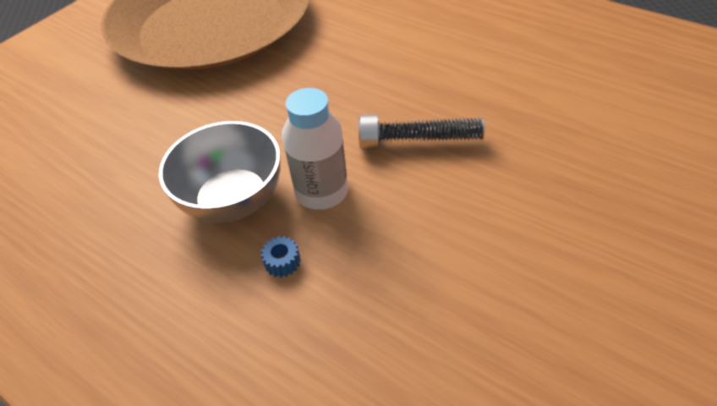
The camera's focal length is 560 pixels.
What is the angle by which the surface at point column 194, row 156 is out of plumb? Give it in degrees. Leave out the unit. 23
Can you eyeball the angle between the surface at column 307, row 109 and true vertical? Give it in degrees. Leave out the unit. 90
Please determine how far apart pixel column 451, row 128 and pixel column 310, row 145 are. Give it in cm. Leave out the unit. 13.8
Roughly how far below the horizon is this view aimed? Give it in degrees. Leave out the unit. 50
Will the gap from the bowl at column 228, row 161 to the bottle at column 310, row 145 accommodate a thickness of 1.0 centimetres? No
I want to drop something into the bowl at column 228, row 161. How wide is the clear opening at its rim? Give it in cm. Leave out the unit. 8.9
